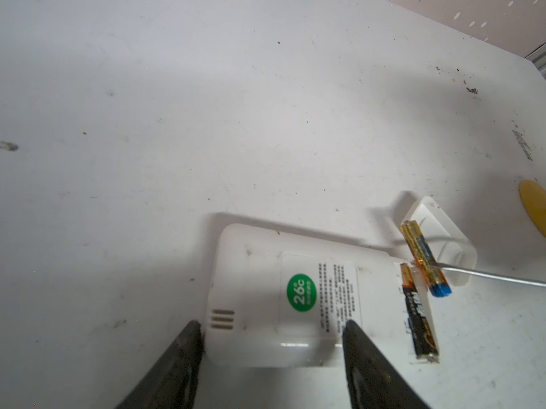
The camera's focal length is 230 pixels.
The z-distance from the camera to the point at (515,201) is 9.4 inches.
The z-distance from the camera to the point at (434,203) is 6.7 inches.
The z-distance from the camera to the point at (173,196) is 4.5 inches.
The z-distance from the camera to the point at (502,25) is 17.8 inches.
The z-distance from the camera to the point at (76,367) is 3.3 inches.
